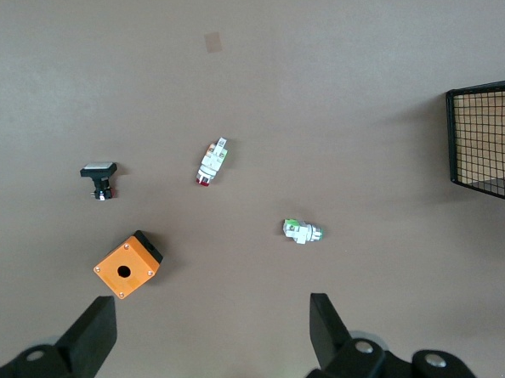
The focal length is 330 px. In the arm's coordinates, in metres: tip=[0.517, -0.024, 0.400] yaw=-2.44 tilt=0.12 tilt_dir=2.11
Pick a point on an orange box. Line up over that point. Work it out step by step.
Orange box: at (133, 262)
Spot straight below the gripper: (234, 165)
Gap right in the image ≈ -0.163 m
Gap up in the image ≈ -0.145 m
Image right, in the arm's axes = (cos(yaw), sin(yaw)) = (cos(-2.44), sin(-2.44)) = (-0.764, -0.645)
Image up, in the arm's axes = (-sin(yaw), cos(yaw)) = (0.645, -0.764)
Move = gap right × image right + gap up × image up = -0.163 × (-0.764, -0.645) + (-0.145) × (0.645, -0.764) = (0.031, 0.216) m
Target = tip + move = (0.517, -0.024) + (0.031, 0.216) = (0.548, 0.192) m
Length of the move = √(0.031² + 0.216²) = 0.218 m
Lined up to begin with (within 0.02 m)? 0.218 ≥ 0.02, so no
